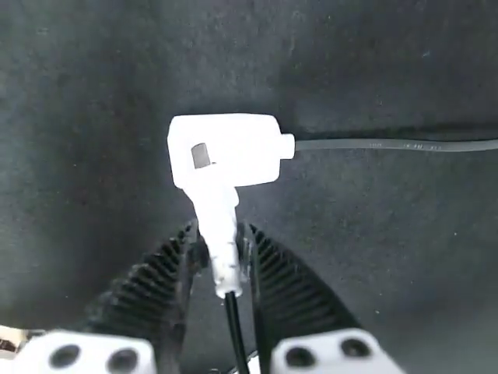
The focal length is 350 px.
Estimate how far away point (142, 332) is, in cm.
8.0
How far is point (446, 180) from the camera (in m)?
0.180
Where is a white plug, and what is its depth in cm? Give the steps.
Location: (220, 152)
Endpoints: (230, 113), (236, 295)
Span in the image = √((236 - 230)² + (295 - 113)²) = 182 px
True span ≈ 7.7 cm
Depth = focal length × true span / span in the image = 350 × 7.7 / 182 = 14.8 cm
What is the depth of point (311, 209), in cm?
19.3
